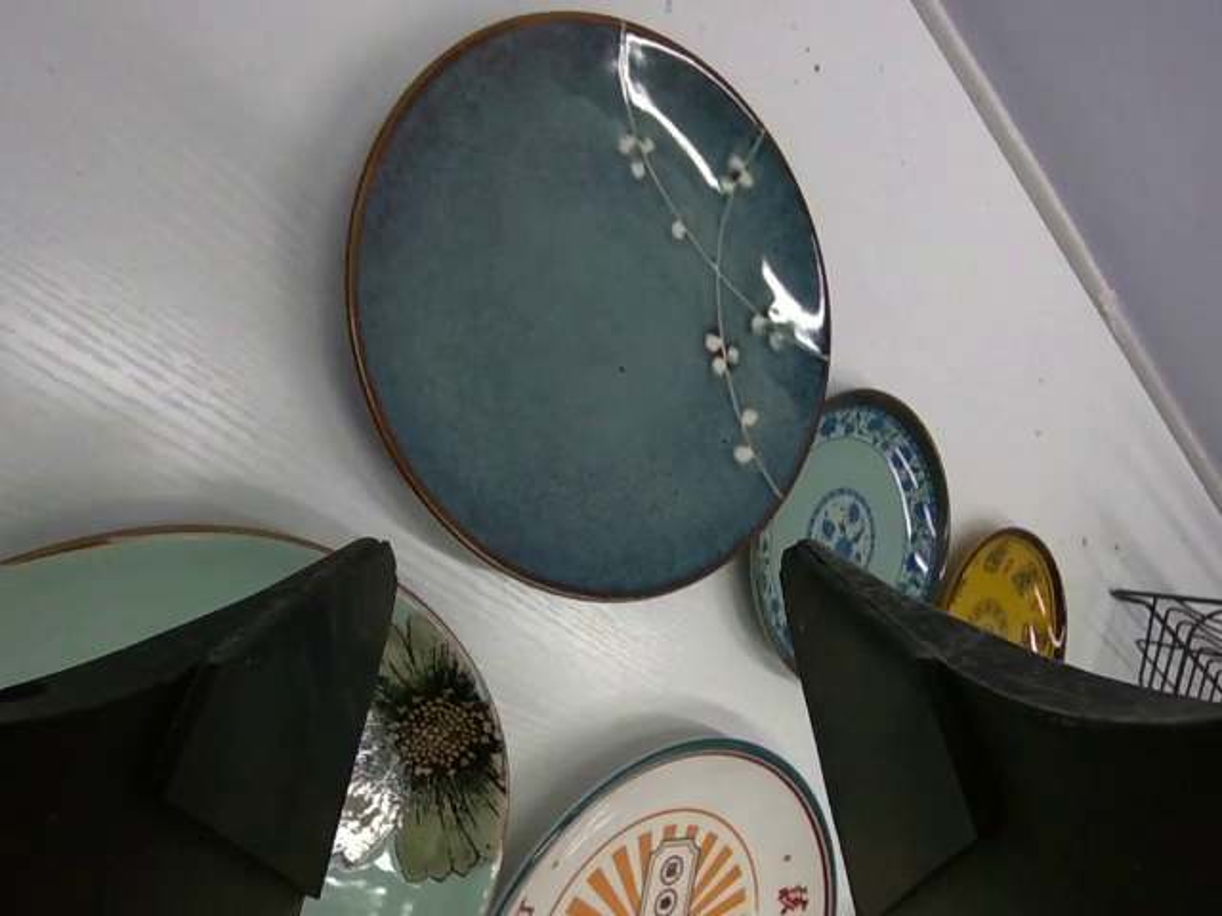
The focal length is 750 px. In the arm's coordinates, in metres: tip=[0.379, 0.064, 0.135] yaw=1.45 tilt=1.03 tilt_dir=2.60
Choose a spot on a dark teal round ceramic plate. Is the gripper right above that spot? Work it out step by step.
Dark teal round ceramic plate: pixel (592, 329)
Where the gripper would land: (392, 521)
Error right in the picture ≈ 0.075 m
Error up in the picture ≈ 0.071 m
Picture right, in the arm's axes = (cos(yaw), sin(yaw)) = (cos(1.45), sin(1.45)) = (0.121, 0.993)
Picture up, in the arm's axes = (-sin(yaw), cos(yaw)) = (-0.993, 0.121)
Move = error right * picture right + error up * picture up = 0.075 * (0.121, 0.993) + 0.071 * (-0.993, 0.121) = (-0.061, 0.083) m
Target = tip + move = (0.379, 0.064) + (-0.061, 0.083) = (0.318, 0.147) m
Distance to move = sqrt((-0.061)^2 + 0.083^2) = 0.103 m
Lined up (within 0.02 m)? 0.103 >= 0.02, so no
